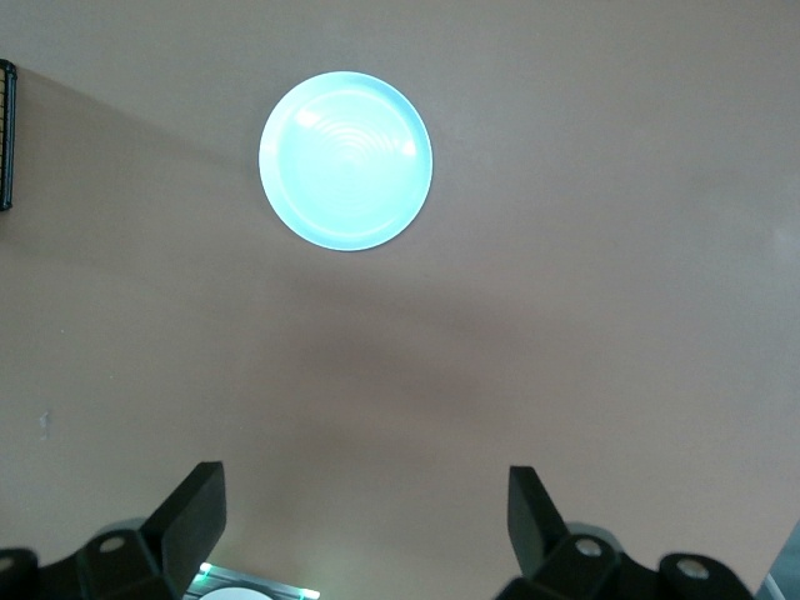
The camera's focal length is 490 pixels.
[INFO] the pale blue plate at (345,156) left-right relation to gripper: Left
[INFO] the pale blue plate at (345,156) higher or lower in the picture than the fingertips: Higher
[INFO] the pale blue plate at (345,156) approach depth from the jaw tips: 0.386 meters
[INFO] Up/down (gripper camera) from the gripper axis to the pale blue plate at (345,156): Up
